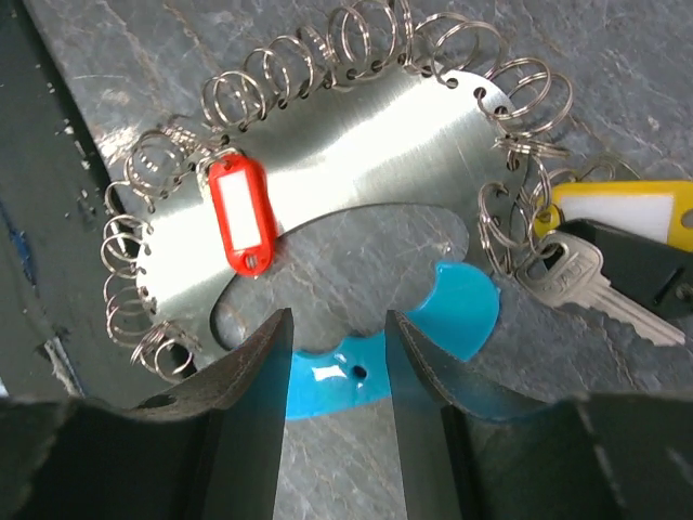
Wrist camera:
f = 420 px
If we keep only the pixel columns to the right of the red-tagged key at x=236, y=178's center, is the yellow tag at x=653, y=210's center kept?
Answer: Yes.
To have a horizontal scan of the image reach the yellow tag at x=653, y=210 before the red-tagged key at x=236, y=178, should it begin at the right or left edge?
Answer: Right.
